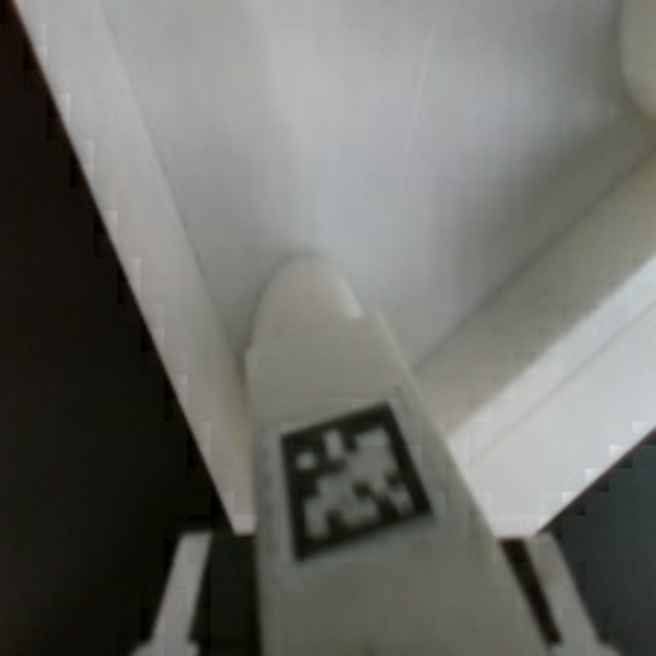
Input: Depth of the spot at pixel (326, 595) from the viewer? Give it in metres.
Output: Approximately 0.061 m.
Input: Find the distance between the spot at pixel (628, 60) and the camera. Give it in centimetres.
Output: Somewhere near 12.8 cm.
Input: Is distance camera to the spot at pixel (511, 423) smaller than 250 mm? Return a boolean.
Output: true
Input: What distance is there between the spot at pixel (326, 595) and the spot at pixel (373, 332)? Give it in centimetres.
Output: That's roughly 4.3 cm.
